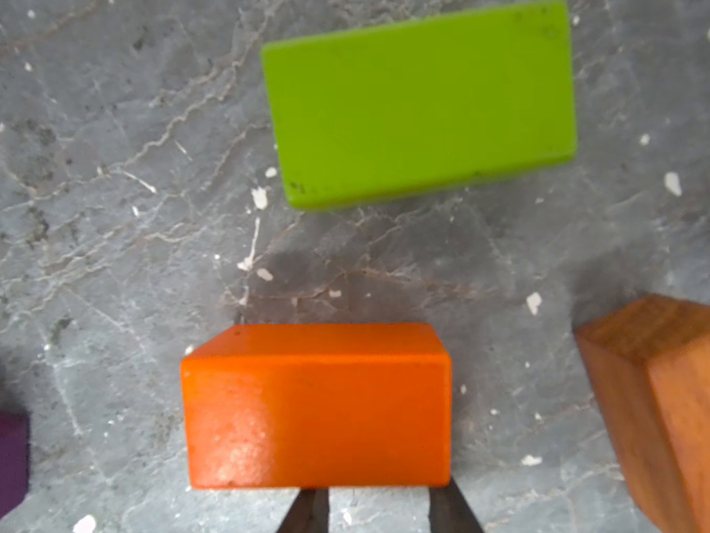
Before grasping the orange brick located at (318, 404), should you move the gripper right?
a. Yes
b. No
b
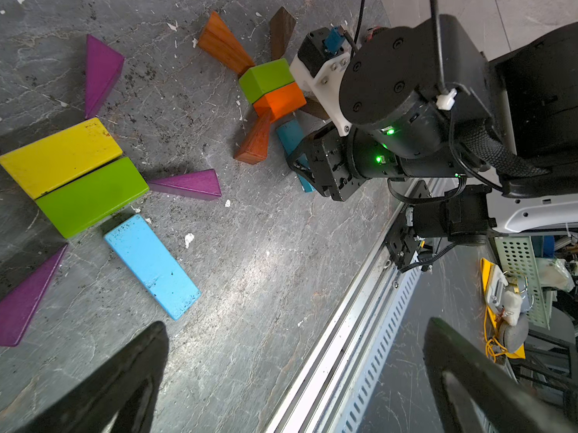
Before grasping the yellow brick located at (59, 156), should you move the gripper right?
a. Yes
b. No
b
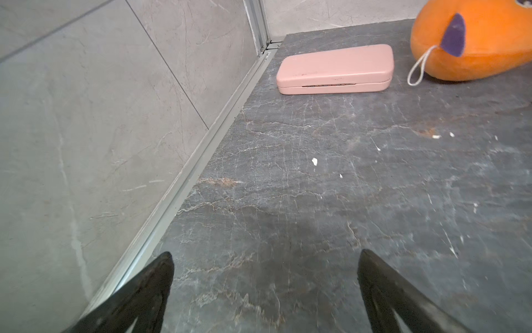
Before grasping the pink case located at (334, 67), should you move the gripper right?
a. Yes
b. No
a
